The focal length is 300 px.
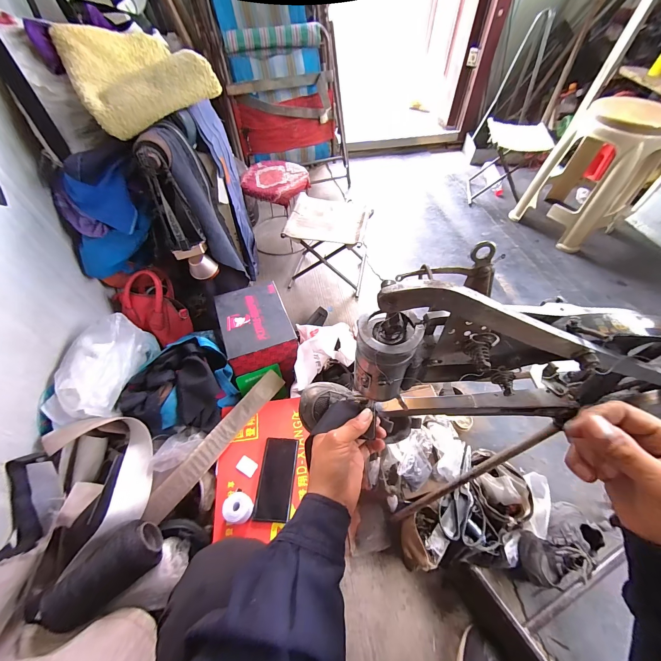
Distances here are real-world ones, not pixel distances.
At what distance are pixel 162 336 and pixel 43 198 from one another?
0.405 metres

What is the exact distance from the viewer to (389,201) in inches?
56.57

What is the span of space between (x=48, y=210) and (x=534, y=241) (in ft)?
5.280

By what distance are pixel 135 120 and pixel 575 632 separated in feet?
4.181

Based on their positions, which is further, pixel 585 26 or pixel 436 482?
pixel 585 26

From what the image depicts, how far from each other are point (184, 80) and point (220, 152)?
0.180m

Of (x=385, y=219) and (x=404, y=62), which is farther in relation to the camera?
(x=404, y=62)

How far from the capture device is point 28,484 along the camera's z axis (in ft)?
1.784

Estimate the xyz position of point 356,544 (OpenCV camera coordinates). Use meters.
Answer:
(0.056, 0.457, 0.647)

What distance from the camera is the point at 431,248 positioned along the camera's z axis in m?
1.272

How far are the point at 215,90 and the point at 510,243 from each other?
117.9 cm

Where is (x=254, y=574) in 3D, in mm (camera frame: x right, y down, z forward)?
(-68, 217, 270)

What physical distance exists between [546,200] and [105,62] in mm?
1667

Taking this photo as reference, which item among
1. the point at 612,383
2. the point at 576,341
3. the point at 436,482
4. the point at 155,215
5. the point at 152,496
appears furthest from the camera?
the point at 155,215

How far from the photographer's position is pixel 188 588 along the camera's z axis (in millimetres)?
312

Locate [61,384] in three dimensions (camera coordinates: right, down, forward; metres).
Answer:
(-0.547, 0.109, 0.615)

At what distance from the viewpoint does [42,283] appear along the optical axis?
0.658 meters

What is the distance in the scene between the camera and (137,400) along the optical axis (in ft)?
2.094

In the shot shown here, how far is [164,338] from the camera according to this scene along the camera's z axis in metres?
0.881

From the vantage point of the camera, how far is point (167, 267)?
35.22 inches

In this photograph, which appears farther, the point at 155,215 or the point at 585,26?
the point at 585,26

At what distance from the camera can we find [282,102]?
1.152 metres

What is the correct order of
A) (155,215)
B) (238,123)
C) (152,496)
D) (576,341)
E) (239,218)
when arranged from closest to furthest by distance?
1. (576,341)
2. (152,496)
3. (155,215)
4. (239,218)
5. (238,123)
